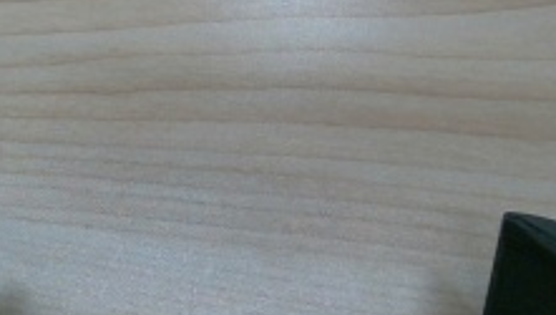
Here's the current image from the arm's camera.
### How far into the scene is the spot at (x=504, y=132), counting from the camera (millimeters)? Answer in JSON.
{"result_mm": 126}

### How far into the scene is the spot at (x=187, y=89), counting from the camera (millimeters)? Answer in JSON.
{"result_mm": 122}

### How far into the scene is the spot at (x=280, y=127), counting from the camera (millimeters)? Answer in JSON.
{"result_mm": 119}

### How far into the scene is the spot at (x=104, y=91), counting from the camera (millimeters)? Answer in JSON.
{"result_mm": 118}

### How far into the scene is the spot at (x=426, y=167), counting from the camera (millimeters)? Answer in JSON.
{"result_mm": 119}

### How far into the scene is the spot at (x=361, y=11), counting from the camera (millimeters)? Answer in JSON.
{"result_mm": 140}

